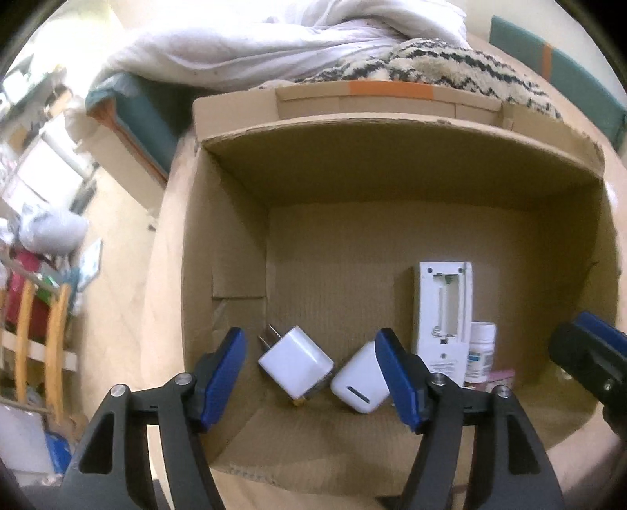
the point at (x=267, y=359) distance from lens:
16.8 cm
the point at (x=401, y=214) distance from viewpoint:
18.4 cm
lens-to-point at (x=223, y=295) distance:
13.3 cm
more distant of the point at (x=167, y=171) / the point at (x=323, y=243):
the point at (x=167, y=171)
the point at (x=457, y=381) depth from viewpoint:
14.6 cm
the point at (x=476, y=251) distance from viewpoint:
17.0 cm
the point at (x=323, y=243) to the point at (x=401, y=214) dist:
6.9 cm
